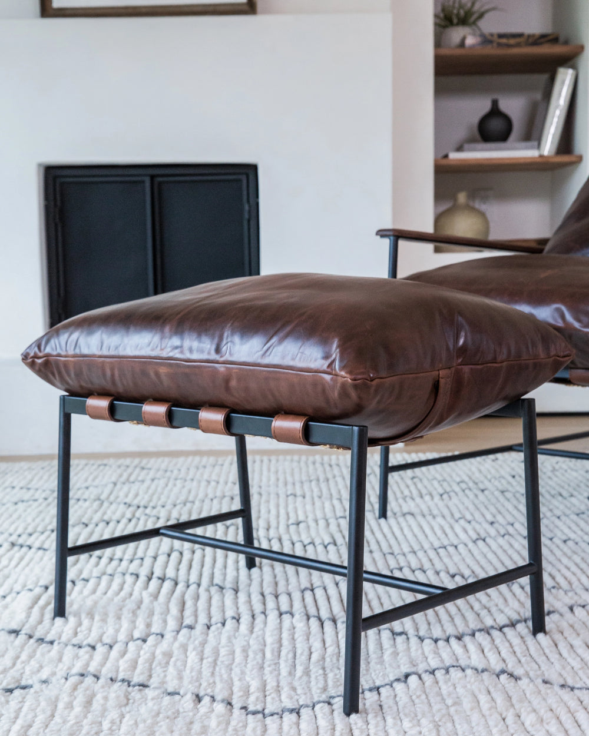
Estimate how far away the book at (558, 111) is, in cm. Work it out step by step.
Opposite edges: (567, 67), (545, 155)
Actual size ≈ 34.2 cm
Apparent size = sqrt((567 - 545)^2 + (155 - 67)^2) = 91 px
Focal length ≈ 760 px
Depth = focal length * actual size / apparent size = 760 * 34.2 / 91 = 285.6 cm
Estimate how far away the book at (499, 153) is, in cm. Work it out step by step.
Opposite edges: (448, 155), (538, 152)
Actual size ≈ 34.2 cm
Apparent size = sqrt((538 - 448)^2 + (155 - 152)^2) = 90 px
Depth = focal length * actual size / apparent size = 760 * 34.2 / 90 = 288.8 cm
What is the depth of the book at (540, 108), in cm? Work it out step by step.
Opposite edges: (550, 74), (534, 141)
Actual size ≈ 27.0 cm
Apparent size = sqrt((550 - 534)^2 + (141 - 74)^2) = 69 px
Depth = focal length * actual size / apparent size = 760 * 27.0 / 69 = 297.4 cm
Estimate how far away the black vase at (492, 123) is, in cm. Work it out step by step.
Opposite edges: (494, 98), (494, 142)
Actual size ≈ 17.2 cm
Apparent size = 142 - 98 = 44 px
Depth = focal length * actual size / apparent size = 760 * 17.2 / 44 = 297.1 cm
